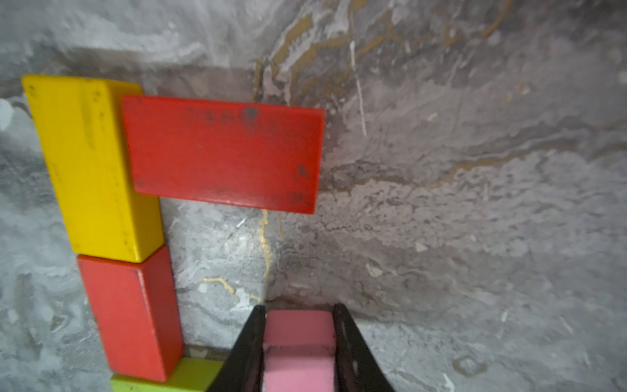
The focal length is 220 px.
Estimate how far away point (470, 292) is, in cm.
8.7
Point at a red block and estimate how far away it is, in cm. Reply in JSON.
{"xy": [227, 153], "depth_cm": 6.6}
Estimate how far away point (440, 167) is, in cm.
7.4
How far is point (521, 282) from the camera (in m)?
0.084
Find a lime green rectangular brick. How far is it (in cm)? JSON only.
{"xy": [194, 373], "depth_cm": 10.9}
